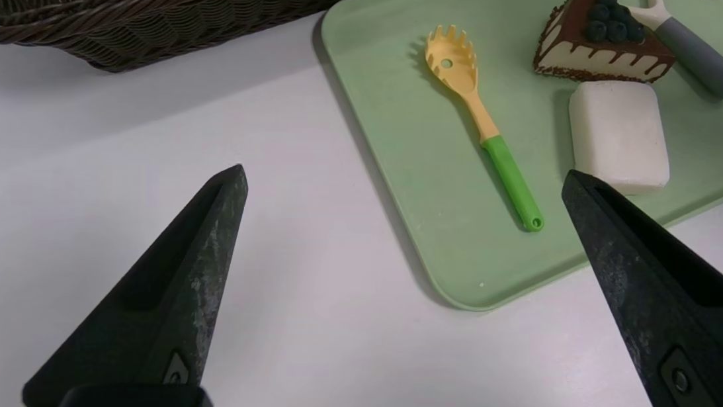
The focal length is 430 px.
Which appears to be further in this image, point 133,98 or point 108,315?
point 133,98

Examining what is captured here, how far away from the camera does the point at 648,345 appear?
8.6 cm

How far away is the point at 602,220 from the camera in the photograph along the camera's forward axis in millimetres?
102

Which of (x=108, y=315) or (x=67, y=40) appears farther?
(x=67, y=40)

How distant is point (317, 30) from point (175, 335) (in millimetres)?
320

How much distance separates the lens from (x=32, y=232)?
0.972ft

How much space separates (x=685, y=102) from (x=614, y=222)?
338 millimetres

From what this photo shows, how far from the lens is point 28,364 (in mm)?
274

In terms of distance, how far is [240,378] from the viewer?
27.7cm

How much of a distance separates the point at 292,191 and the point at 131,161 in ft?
0.392

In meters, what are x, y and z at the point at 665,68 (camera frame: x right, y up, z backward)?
(0.233, 0.103, -0.316)

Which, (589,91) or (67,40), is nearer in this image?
(67,40)

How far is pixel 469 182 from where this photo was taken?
0.317m

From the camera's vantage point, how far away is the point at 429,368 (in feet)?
0.928

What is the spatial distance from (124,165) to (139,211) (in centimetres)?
3.7

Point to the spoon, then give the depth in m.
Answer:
[477, 119], 0.318 m

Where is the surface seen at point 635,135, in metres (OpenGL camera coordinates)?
(0.199, 0.050, -0.303)

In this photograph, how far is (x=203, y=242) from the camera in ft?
0.304
